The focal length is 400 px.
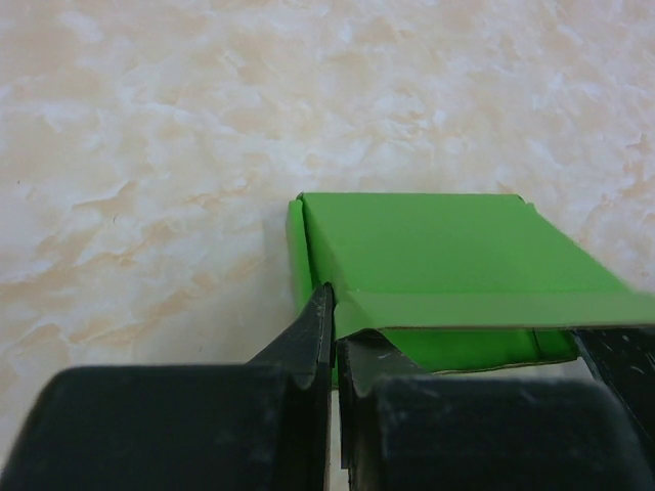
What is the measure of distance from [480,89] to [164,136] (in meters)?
0.21

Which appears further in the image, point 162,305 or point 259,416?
point 162,305

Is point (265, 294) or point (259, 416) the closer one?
point (259, 416)

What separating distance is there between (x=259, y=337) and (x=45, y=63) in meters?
0.18

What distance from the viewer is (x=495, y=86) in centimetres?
27.7

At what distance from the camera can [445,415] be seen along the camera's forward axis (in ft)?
0.10

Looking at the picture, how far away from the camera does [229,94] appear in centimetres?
22.0

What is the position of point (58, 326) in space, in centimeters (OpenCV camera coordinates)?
(-11.1, 3.3, 16.0)

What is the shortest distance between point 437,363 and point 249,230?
108 mm

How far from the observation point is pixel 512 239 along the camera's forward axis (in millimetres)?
166

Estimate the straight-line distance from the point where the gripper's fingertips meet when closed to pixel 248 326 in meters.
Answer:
0.05

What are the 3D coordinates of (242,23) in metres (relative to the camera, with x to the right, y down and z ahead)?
(-0.055, -0.136, 0.242)

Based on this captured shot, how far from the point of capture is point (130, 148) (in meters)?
0.20

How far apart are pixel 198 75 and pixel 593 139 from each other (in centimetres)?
26.8

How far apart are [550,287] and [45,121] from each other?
230 mm

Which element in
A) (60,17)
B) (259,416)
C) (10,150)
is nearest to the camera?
(259,416)

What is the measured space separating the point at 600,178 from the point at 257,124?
0.752 feet

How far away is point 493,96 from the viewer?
0.27 metres

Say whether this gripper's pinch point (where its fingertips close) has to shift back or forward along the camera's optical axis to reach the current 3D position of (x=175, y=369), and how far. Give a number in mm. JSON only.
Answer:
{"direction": "back", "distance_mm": 115}

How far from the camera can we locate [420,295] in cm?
11.9

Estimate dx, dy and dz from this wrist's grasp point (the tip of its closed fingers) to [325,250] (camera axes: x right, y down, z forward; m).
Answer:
(-0.003, -0.018, 0.001)

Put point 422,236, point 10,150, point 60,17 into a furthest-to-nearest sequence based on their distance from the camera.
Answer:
point 60,17 > point 10,150 > point 422,236

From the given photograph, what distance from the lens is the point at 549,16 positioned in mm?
325

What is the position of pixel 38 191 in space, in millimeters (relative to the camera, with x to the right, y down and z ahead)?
(-132, -24, 177)

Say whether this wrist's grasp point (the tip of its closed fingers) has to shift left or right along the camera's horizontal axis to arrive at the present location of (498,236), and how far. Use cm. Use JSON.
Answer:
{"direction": "right", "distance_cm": 6.8}

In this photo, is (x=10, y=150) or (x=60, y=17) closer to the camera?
(x=10, y=150)

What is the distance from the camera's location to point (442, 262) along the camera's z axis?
0.14m
